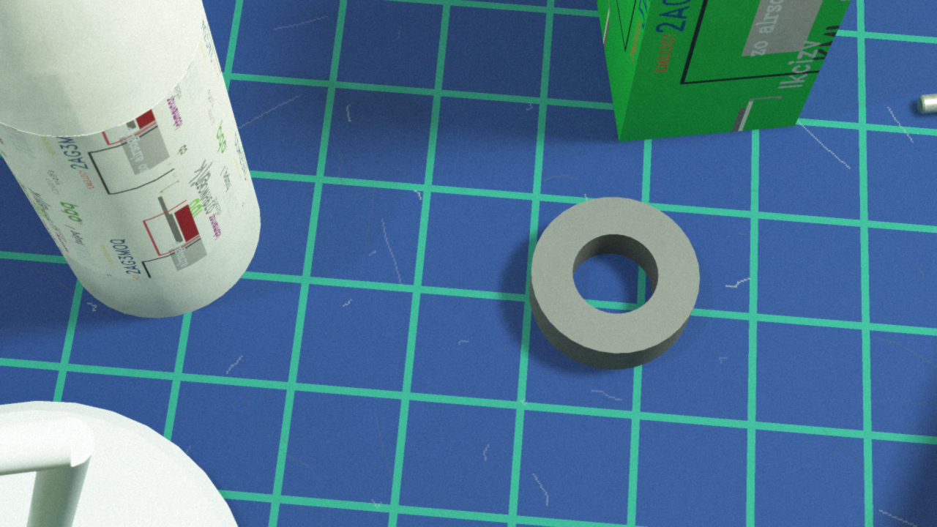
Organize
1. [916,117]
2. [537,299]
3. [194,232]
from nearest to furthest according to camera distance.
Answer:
[194,232], [537,299], [916,117]

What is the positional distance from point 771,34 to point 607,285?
114 millimetres

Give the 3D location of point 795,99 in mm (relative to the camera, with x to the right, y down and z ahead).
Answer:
(127, -64, 588)

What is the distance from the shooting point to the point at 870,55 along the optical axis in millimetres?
624

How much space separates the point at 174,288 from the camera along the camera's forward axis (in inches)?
21.78

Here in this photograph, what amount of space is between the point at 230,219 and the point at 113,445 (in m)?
0.09

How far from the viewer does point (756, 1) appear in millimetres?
518

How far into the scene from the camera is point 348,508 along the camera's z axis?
0.55 meters

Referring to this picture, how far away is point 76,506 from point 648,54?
0.869 ft

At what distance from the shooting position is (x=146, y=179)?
0.47m

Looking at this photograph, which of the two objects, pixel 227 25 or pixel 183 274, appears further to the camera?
pixel 227 25

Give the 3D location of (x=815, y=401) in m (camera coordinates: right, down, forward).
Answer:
(0.130, 0.051, 0.567)

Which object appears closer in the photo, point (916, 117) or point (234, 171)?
point (234, 171)

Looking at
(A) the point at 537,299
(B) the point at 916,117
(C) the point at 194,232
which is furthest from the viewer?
(B) the point at 916,117

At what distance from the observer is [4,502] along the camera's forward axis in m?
0.53

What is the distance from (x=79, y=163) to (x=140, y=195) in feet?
0.10

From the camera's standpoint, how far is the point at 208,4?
24.79 inches

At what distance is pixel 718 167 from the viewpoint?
23.76 inches

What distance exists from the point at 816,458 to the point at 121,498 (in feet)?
0.82

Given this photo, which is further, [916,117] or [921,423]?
[916,117]

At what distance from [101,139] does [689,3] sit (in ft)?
0.66

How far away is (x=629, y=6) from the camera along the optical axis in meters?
0.55

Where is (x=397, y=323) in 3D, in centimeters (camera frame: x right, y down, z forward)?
(-2.7, 2.3, 57.7)
